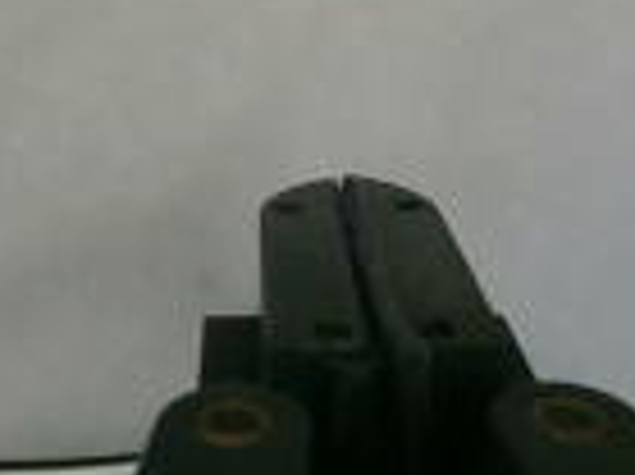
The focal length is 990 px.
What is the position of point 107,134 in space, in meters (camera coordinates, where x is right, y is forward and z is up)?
(-0.025, 0.118, 0.012)

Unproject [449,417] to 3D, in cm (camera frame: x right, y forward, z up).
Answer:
(0.9, 7.3, -1.3)

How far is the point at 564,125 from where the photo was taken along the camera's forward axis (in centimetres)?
13.4

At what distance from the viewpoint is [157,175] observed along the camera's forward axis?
0.389ft

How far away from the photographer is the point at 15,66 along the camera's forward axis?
116mm

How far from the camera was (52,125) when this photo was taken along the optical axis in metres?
0.116

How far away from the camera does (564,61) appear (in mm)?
135

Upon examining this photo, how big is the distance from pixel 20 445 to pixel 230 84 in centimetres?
5.0

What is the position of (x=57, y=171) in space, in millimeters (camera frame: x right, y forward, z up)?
(-31, 116, 8)

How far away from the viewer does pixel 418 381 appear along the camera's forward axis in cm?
7.2

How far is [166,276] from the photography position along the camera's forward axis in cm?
11.7

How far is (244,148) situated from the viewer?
122 mm

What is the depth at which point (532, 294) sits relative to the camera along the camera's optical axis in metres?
0.129

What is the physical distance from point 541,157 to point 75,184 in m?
0.061
